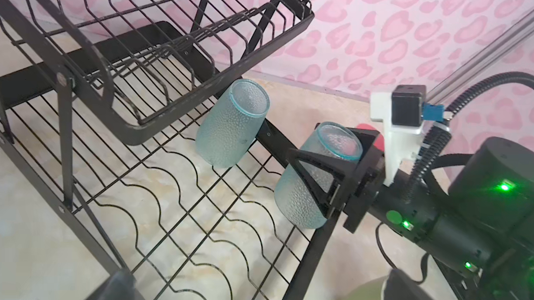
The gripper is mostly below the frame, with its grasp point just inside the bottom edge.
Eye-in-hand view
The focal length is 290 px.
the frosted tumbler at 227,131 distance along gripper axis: 10.9 inches
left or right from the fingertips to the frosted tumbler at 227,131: Left
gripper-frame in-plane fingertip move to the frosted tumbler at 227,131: Left 1.3 inches, down 3.9 inches
